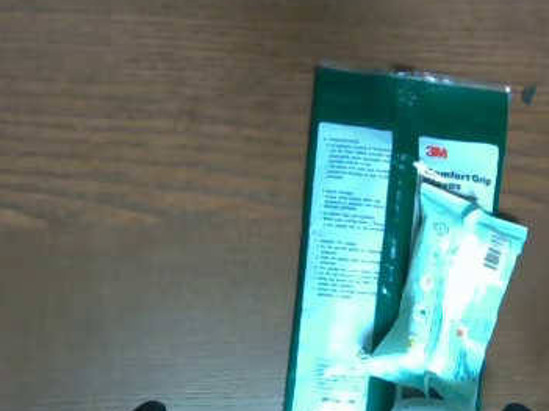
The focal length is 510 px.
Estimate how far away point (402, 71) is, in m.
0.363
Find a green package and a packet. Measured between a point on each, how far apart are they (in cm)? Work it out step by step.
Green package: pixel (394, 119), depth ≈ 35.1 cm
Packet: pixel (426, 358), depth ≈ 31.9 cm
Gap in the image plane ≈ 15.9 cm
Depth gap = 35.1 − 31.9 = 3.2 cm
Distance = √(gap in the image plane² + depth gap²) = √(15.9² + 3.2²) = 16.2 cm
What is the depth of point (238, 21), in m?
0.349
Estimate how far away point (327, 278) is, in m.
0.340
